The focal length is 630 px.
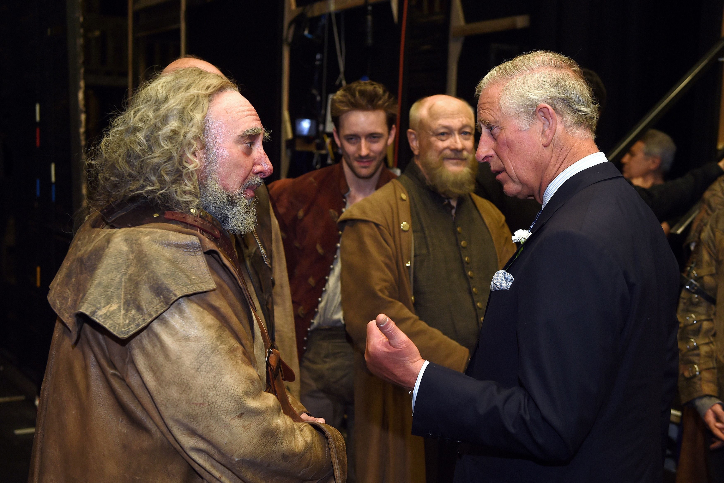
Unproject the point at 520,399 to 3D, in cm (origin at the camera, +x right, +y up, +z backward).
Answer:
(32, -32, -128)

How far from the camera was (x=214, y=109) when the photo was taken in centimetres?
165

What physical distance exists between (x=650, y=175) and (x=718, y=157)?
82cm

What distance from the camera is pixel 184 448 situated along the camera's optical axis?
1.36 meters

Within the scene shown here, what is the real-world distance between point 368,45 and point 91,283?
9.91 ft

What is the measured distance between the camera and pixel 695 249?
240 cm

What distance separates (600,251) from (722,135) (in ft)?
10.1

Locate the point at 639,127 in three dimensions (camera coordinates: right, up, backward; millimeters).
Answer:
(1403, 574, -3188)

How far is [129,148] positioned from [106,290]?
41 cm

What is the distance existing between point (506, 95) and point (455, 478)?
3.19 ft

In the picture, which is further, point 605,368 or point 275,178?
point 275,178

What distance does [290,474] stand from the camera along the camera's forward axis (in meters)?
1.48

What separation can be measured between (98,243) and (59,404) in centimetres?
39

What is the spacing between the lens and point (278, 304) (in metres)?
2.49

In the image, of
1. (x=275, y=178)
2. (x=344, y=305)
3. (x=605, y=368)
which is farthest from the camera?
(x=275, y=178)

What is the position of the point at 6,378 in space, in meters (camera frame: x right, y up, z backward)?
(-2.98, -1.15, -5.28)

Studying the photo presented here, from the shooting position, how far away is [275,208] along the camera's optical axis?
10.2 feet

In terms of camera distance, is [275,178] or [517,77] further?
[275,178]

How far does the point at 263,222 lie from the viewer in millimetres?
2420

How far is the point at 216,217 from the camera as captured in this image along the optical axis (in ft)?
5.43

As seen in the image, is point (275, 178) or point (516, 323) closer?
point (516, 323)

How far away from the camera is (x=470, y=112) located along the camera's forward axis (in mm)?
2783

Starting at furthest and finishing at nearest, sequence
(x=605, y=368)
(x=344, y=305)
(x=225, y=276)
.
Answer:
(x=344, y=305) → (x=225, y=276) → (x=605, y=368)
